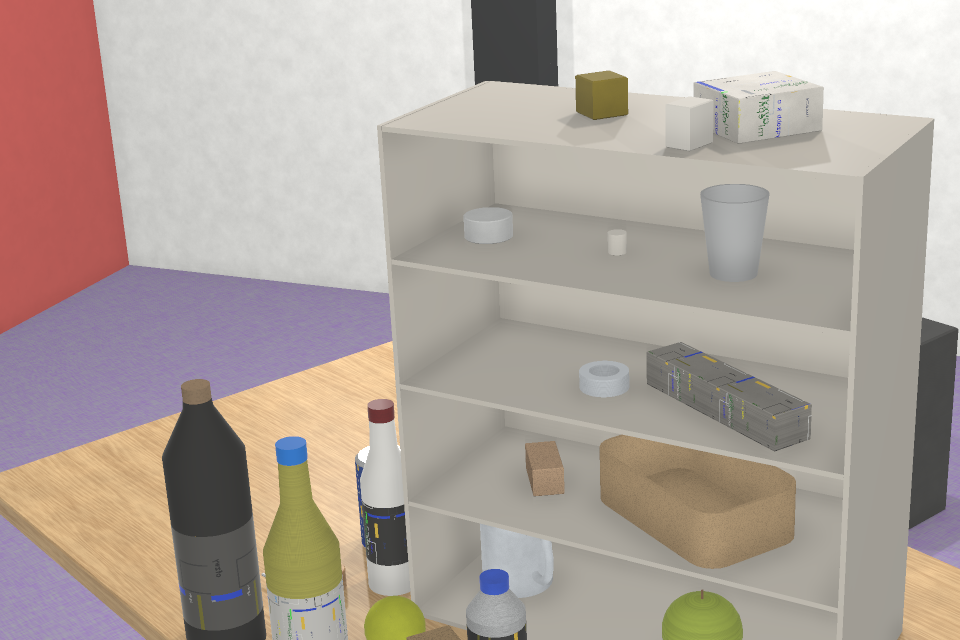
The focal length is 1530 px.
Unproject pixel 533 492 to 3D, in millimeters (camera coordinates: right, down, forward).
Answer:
(59, 189, 1680)

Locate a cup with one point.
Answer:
(734,229)

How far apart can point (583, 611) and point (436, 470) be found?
0.23 meters

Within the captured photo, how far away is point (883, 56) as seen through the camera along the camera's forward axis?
13.703 feet

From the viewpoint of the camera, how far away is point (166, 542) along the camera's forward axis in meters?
1.92

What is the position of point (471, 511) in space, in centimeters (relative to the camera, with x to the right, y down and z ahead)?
(-0.9, 20.7, 165.7)

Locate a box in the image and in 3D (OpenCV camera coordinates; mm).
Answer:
(762, 106), at (259, -196, 1403)

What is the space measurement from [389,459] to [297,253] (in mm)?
3515

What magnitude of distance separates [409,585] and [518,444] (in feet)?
0.68

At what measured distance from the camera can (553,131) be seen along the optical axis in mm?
1482

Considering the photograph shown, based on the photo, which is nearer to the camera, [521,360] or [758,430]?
[758,430]

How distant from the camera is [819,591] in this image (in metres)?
1.47

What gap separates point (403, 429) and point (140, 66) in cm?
380.5

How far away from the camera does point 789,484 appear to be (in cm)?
156.7

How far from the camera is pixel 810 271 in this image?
1.49 meters

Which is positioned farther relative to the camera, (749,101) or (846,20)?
(846,20)

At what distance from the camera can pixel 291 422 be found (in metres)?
2.24

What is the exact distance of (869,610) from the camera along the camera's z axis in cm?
152.7

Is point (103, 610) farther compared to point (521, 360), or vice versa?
point (103, 610)
